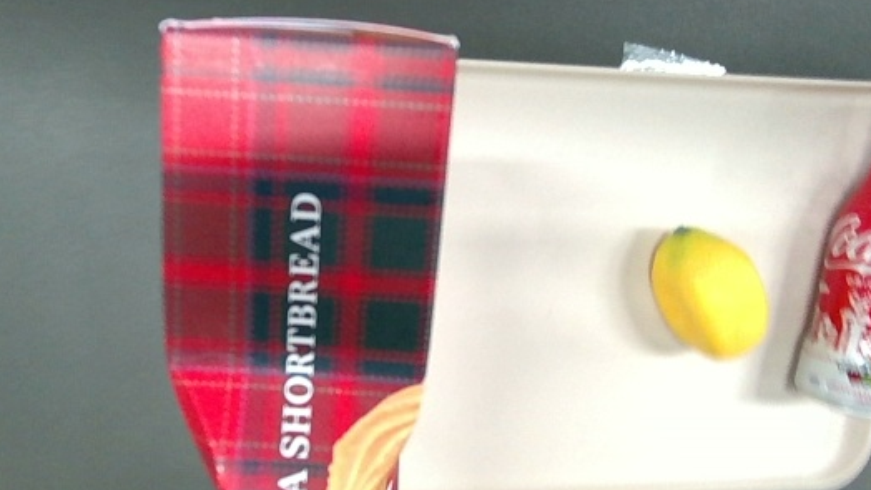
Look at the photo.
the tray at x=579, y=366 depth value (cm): 40.0
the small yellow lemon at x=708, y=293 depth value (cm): 35.2
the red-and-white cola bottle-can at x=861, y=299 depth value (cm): 37.5
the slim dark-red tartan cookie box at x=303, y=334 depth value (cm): 9.3
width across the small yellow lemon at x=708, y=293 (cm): 5.7
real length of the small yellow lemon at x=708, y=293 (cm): 8.0
